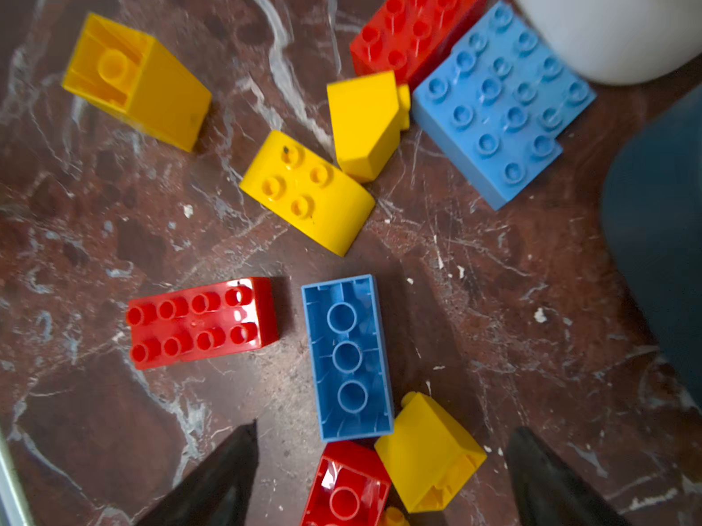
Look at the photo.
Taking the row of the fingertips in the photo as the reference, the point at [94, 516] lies below it.
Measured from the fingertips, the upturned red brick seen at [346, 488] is 5.6 cm away.
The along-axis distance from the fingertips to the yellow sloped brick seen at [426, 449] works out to 1.9 cm.
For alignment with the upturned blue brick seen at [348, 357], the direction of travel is left.
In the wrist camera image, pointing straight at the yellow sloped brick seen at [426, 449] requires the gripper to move down.
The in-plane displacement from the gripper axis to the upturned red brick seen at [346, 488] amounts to 1.3 cm left and 5.2 cm down.
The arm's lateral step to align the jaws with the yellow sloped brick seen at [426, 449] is 2.2 cm right.
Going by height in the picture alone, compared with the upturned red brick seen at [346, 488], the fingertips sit higher.
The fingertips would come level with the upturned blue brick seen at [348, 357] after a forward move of 4.3 cm.
